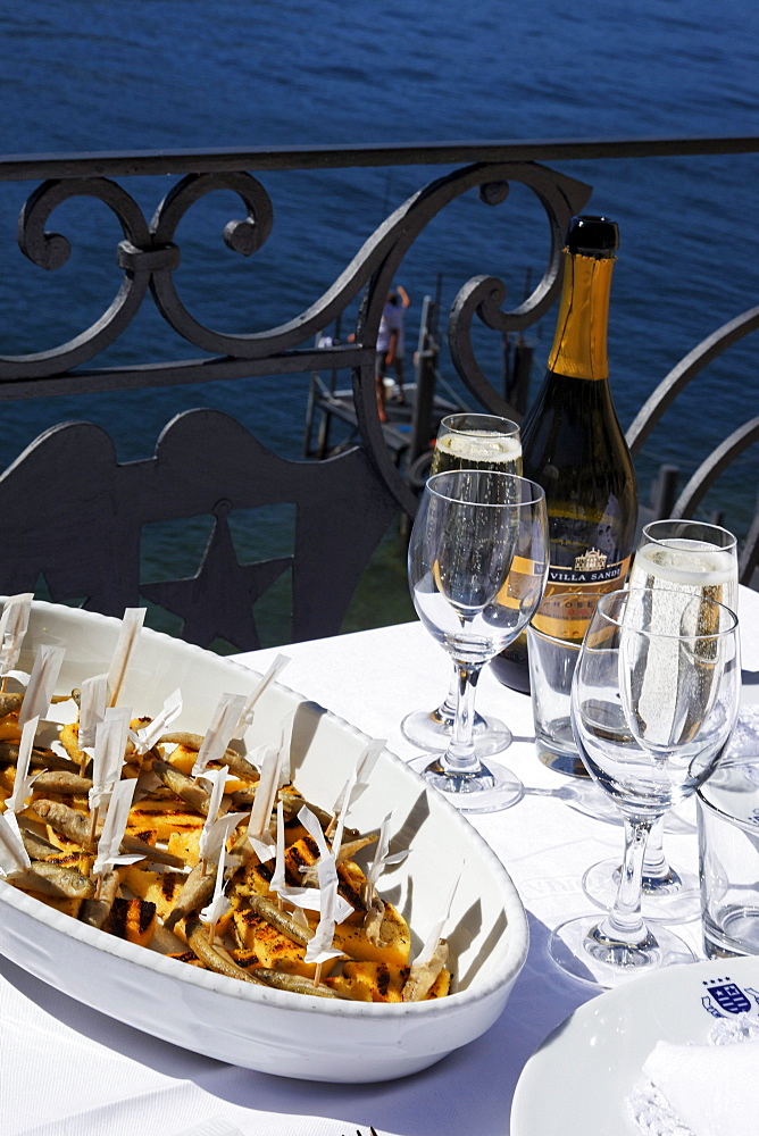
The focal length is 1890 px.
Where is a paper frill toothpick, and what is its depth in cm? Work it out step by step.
Pixel: (265, 805)
Endpoints: (261, 862), (272, 745)
Size in the image = sqrt((272 - 261)**2 + (862 - 745)**2) = 118 px
True size ~ 5.3 cm
Depth = focal length * true size / size in the image = 1890 * 5.3 / 118 = 84.9 cm
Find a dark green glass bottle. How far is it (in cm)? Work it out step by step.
Pixel: (580, 452)
Endpoints: (525, 691), (593, 217)
Size in the image = sqrt((593 - 525)**2 + (691 - 217)**2) = 479 px
True size ~ 29.9 cm
Depth = focal length * true size / size in the image = 1890 * 29.9 / 479 = 118.0 cm
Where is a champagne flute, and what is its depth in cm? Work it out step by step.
Pixel: (689, 575)
Endpoints: (648, 919), (692, 520)
Size in the image = sqrt((692 - 648)**2 + (919 - 520)**2) = 401 px
True size ~ 20.6 cm
Depth = focal length * true size / size in the image = 1890 * 20.6 / 401 = 97.1 cm
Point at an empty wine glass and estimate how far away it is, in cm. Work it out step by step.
Pixel: (648, 749)
Endpoints: (607, 984), (672, 592)
Size in the image = sqrt((672 - 607)**2 + (984 - 592)**2) = 397 px
True size ~ 18.2 cm
Depth = focal length * true size / size in the image = 1890 * 18.2 / 397 = 86.6 cm
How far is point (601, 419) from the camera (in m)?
1.183
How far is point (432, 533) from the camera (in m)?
1.004
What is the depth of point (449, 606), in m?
1.010
